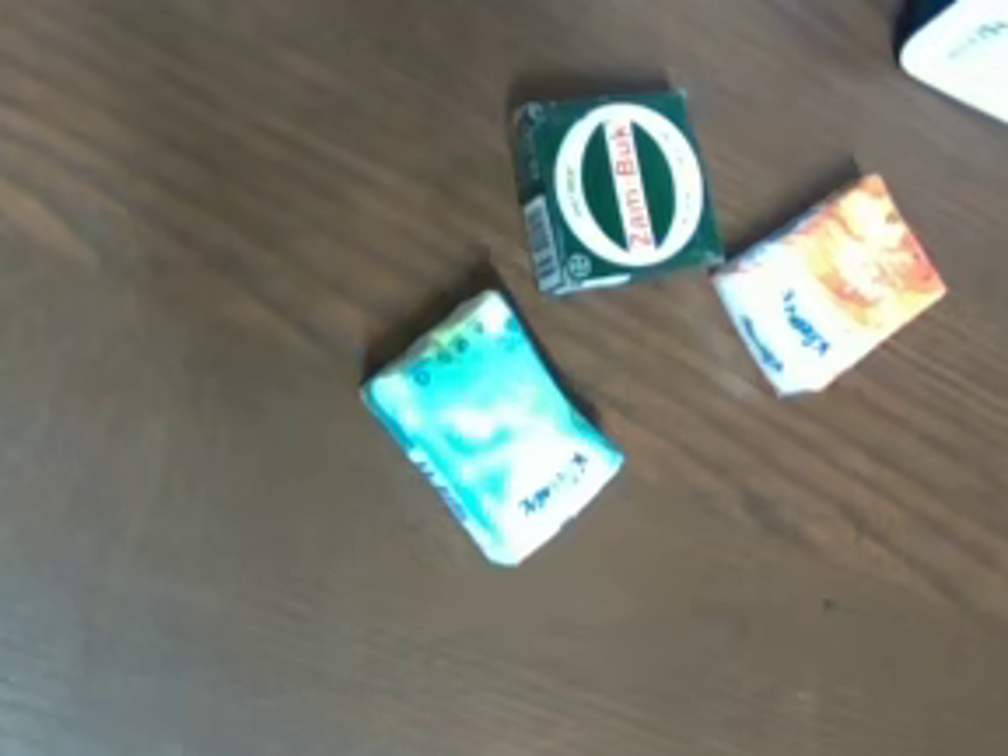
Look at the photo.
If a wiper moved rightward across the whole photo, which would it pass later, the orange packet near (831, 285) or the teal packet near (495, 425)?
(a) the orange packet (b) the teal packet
a
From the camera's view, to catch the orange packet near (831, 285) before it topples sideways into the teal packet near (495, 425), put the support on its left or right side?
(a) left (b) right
a
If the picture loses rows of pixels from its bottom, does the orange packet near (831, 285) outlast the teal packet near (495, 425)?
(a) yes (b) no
a
